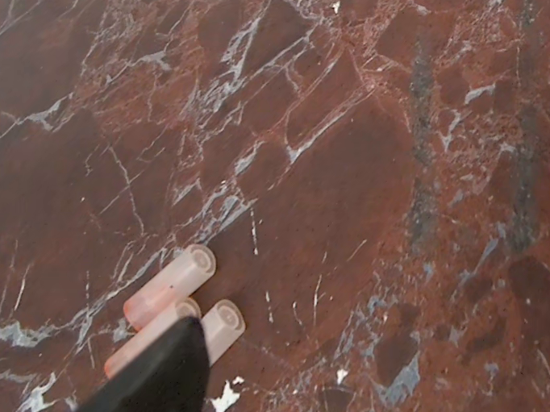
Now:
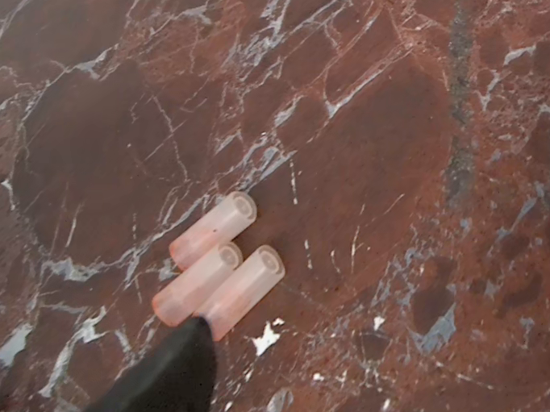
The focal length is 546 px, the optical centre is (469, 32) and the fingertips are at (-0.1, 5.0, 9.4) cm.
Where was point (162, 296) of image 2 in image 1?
[116, 358]
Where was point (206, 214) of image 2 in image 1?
[163, 269]
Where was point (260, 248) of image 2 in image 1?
[219, 303]
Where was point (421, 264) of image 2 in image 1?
[384, 312]
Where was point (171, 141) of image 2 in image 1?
[127, 193]
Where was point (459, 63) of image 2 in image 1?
[420, 103]
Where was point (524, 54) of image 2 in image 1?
[484, 93]
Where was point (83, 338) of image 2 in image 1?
[31, 408]
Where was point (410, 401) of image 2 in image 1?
out of view
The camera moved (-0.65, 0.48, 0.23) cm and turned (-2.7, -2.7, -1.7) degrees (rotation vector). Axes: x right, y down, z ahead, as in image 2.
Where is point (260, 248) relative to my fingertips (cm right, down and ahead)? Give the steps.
Same point in image 1: (219, 303)
Lens distortion: small
Without the rotation = (219, 303) rotated by (2.7, 2.7, 1.7) degrees = (247, 260)
Shift in x = 247 - 260 = -13 px
Pixels from centre = 247 - 469 = -222 px
Depth = (focal length × move right - pixels from centre × move ahead) / shift = (546 × (-0.65) - (-222) × 0.23) / (-13) = (-354.9 - (-51.06)) / (-13) = -303.84 / (-13) = 23.4 cm
Right of the camera ≈ -9.0 cm
Down from the camera ≈ 8.7 cm
Offset = (right, down, depth) - fingertips = (-9.0, 8.7, 23.4) - (-0.1, 5.0, 9.4) = (-8.9, 3.7, 14.0) cm
Between the fingers? no
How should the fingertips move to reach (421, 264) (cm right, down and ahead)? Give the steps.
Same point in image 1: (384, 312)
Lens distortion: small
Without the rotation = (384, 312) rotated by (2.7, 2.7, 1.7) degrees = (404, 276)
Shift in x = 404 - 421 = -17 px
Pixels from centre = 404 - 469 = -65 px
Depth = (focal length × move right - pixels from centre × move ahead) / shift = (546 × (-0.65) - (-65) × 0.23) / (-17) = (-354.9 - (-14.95)) / (-17) = -339.95 / (-17) = 20.0 cm
Right of the camera ≈ -1.8 cm
Down from the camera ≈ 8.0 cm
Offset = (right, down, depth) - fingertips = (-1.8, 8.0, 20.0) - (-0.1, 5.0, 9.4) = (-1.7, 3.0, 10.6) cm
Between the fingers? no
